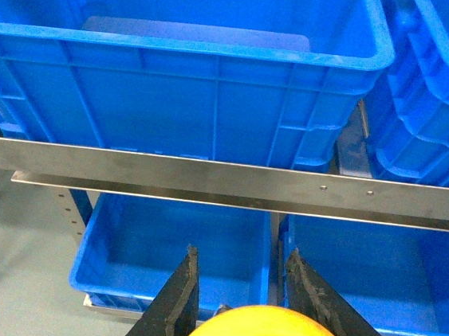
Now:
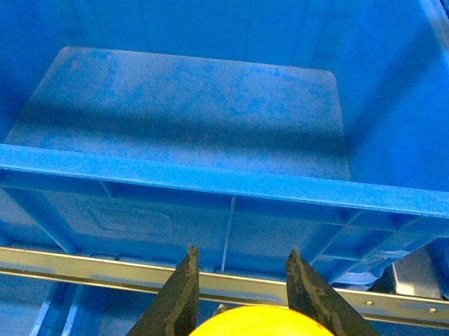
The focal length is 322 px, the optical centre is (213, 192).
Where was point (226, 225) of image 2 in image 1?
[216, 98]
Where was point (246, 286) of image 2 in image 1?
[233, 173]
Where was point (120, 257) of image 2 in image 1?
[140, 150]
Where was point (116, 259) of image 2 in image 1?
[137, 150]
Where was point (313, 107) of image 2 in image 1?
hidden
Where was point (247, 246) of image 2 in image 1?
[232, 122]
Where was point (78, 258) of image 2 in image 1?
[109, 150]
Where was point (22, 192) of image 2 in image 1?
[83, 76]
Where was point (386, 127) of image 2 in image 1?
hidden
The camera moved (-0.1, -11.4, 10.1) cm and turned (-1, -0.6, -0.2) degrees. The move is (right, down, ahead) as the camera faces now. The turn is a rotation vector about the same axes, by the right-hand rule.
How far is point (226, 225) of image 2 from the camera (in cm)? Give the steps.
Match in image 1: (216, 98)
Lens distortion: small
With the camera's turn undone = (216, 98) rotated by (1, 0.6, 0.2) degrees = (220, 92)
Disparity in y = 92 − 225 = -133 px
Pixels from centre = 92 − 192 = -100 px
Depth = (focal length × move down − pixels from centre × move ahead) ÷ disparity = (322 × (-11.4) − (-100) × 10.1) ÷ (-133) = (-3670.8 − (-1010)) ÷ (-133) = -2660.8 ÷ (-133) = 20.0 cm
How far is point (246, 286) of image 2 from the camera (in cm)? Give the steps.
Match in image 1: (233, 173)
Lens distortion: small
With the camera's turn undone = (233, 173) rotated by (1, 0.6, 0.2) degrees = (236, 167)
Disparity in y = 167 − 286 = -119 px
Pixels from centre = 167 − 192 = -25 px
Depth = (focal length × move down − pixels from centre × move ahead) ÷ disparity = (322 × (-11.4) − (-25) × 10.1) ÷ (-119) = (-3670.8 − (-252.5)) ÷ (-119) = -3418.3 ÷ (-119) = 28.7 cm
